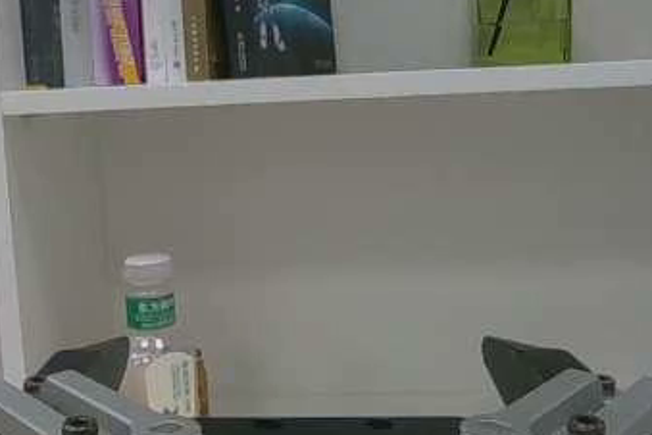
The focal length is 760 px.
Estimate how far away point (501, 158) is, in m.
0.798
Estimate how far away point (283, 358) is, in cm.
84.2
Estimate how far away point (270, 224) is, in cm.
82.7
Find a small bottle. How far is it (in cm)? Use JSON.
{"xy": [531, 33], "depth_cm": 74.8}
